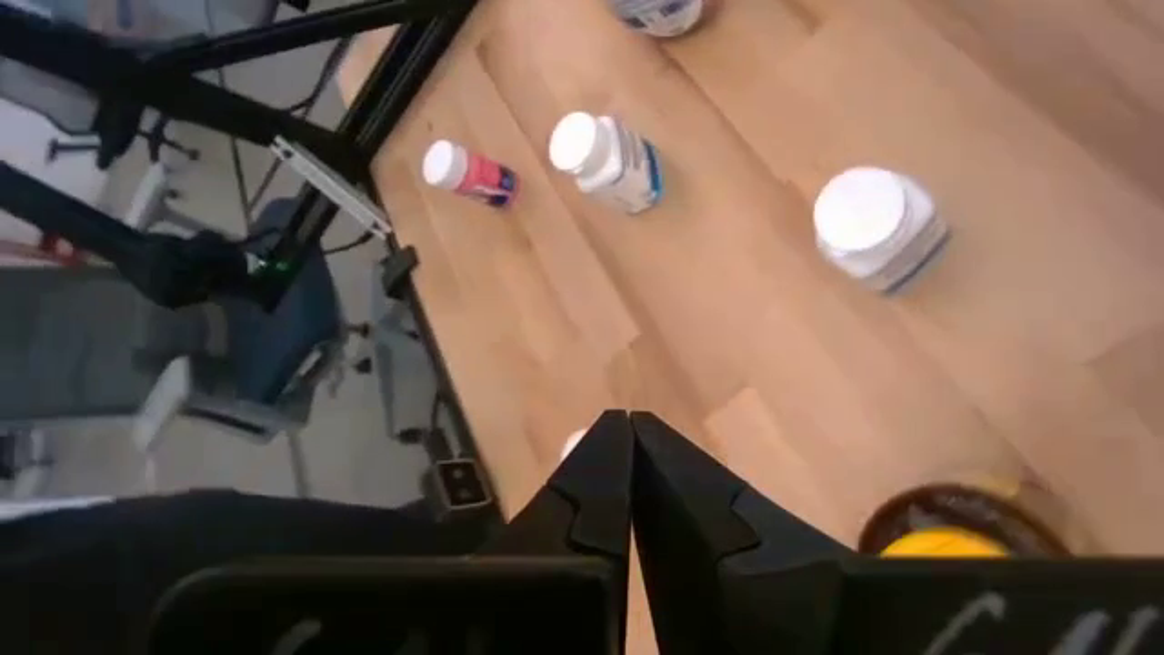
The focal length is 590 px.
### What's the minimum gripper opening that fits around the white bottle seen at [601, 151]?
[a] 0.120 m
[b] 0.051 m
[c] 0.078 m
b

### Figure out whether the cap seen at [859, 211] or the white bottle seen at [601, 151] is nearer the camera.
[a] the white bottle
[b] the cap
b

